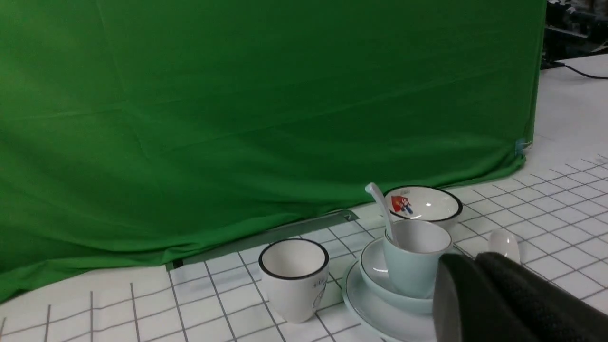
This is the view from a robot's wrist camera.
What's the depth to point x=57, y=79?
49.3cm
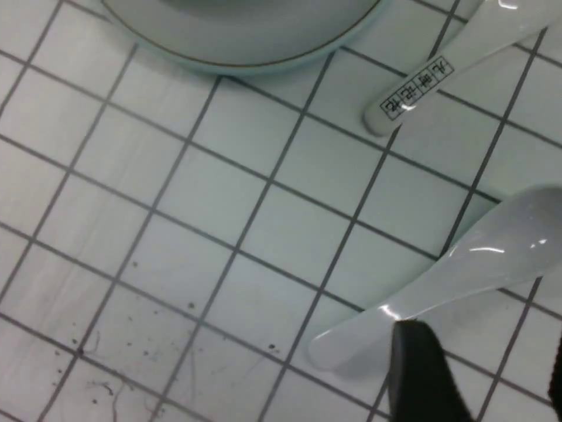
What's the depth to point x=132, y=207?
27.7cm
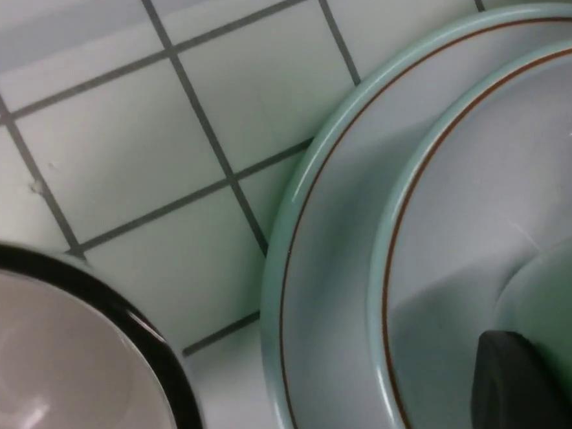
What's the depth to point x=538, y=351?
10.4cm
